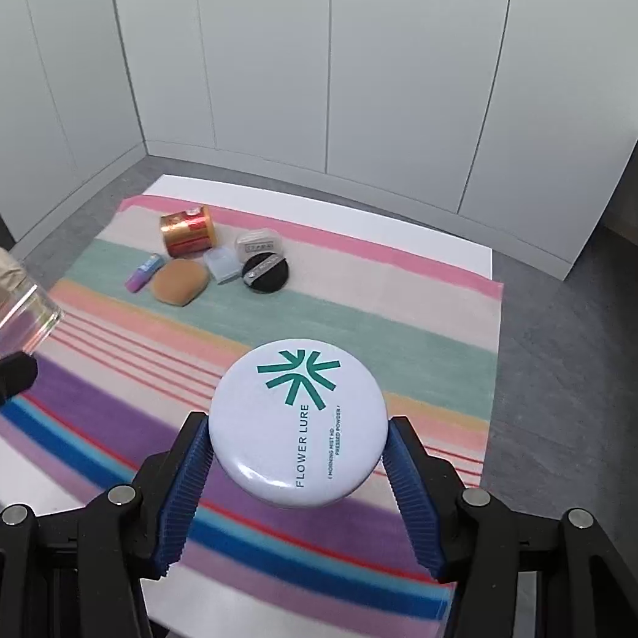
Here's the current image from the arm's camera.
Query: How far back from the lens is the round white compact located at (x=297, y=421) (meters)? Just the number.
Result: 0.100
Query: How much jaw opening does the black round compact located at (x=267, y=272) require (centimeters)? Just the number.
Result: 5.2
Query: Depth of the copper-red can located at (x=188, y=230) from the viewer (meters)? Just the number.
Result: 0.427
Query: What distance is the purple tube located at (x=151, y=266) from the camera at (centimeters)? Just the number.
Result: 43.3
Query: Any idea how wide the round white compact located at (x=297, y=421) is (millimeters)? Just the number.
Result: 49
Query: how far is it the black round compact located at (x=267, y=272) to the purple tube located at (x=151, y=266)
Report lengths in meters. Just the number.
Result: 0.144
